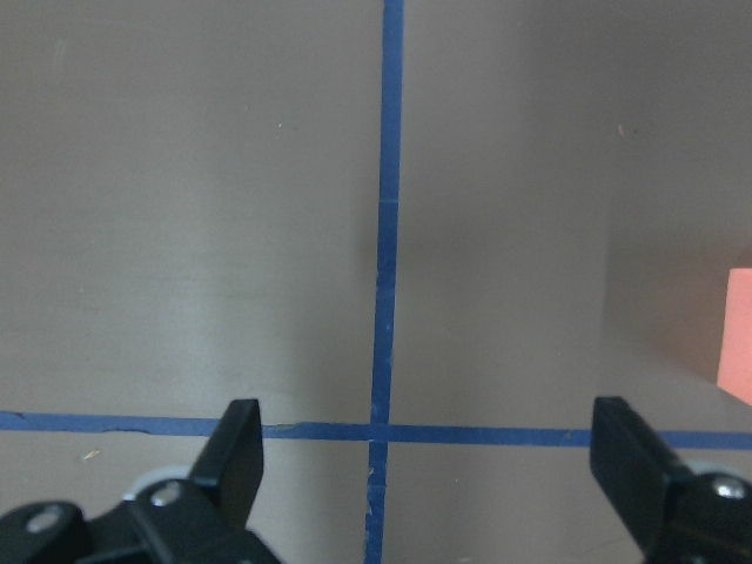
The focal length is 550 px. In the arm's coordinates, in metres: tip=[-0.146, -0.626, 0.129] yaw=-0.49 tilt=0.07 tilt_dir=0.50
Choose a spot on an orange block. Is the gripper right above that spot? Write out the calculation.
Orange block: at (734, 370)
Spot straight below the gripper: (404, 317)
Gap right in the picture ≈ 0.168 m
Gap up in the picture ≈ -0.028 m
Picture right, in the arm's axes = (cos(yaw), sin(yaw)) = (cos(-0.49), sin(-0.49)) = (0.882, -0.471)
Picture up, in the arm's axes = (-sin(yaw), cos(yaw)) = (0.471, 0.882)
Move = gap right · picture right + gap up · picture up = 0.168 · (0.882, -0.471) + (-0.028) · (0.471, 0.882) = (0.135, -0.104) m
New position = tip + move = (-0.146, -0.626) + (0.135, -0.104) = (-0.011, -0.730) m
Length of the move = √(0.135² + (-0.104)²) = 0.170 m
Lined up (within 0.02 m)? 0.170 ≥ 0.02, so no
